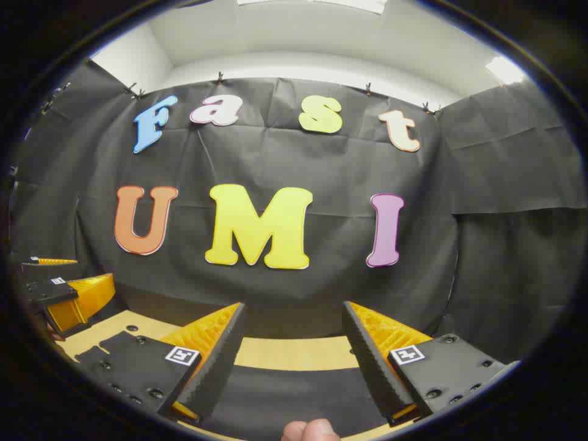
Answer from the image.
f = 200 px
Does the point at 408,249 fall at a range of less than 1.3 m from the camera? Yes.
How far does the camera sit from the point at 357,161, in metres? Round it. 0.69 m.
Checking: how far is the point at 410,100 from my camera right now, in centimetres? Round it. 81 cm.
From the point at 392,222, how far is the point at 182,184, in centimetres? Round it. 78 cm.
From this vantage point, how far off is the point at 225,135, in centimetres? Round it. 64 cm.
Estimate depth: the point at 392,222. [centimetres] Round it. 67 cm.
